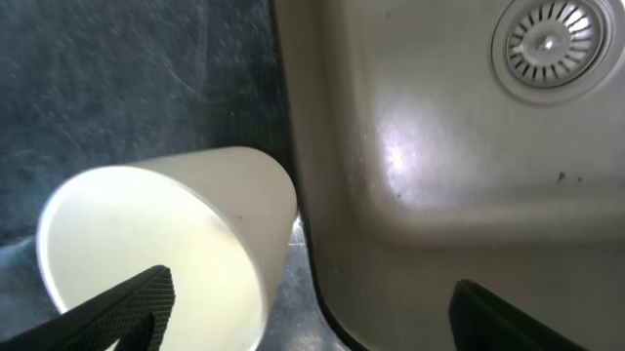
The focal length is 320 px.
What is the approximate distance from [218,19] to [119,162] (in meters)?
0.101

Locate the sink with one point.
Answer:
(439, 175)

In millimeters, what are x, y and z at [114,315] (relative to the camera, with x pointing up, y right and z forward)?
(-30, -43, 69)

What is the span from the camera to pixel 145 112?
17.3cm

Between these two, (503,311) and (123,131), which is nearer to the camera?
(503,311)

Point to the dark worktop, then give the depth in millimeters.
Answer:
(128, 78), 169 millimeters

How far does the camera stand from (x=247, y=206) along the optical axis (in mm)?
107

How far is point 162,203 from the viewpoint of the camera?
12.0 cm

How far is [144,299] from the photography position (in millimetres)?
81

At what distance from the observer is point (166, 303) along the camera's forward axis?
0.313 ft

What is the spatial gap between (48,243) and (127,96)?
9.8 centimetres

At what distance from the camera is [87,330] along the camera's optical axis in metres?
0.062

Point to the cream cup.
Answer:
(167,245)

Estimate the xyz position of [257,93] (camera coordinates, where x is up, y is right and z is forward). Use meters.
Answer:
(0.043, -0.027, 0.160)

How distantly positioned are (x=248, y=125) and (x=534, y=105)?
174 mm

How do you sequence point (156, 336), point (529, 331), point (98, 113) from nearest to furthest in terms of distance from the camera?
point (529, 331) < point (156, 336) < point (98, 113)

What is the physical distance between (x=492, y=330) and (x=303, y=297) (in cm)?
13.1

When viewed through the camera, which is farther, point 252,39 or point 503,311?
point 252,39

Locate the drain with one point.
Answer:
(547, 40)

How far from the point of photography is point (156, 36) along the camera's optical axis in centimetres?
15.9

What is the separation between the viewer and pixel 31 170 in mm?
197
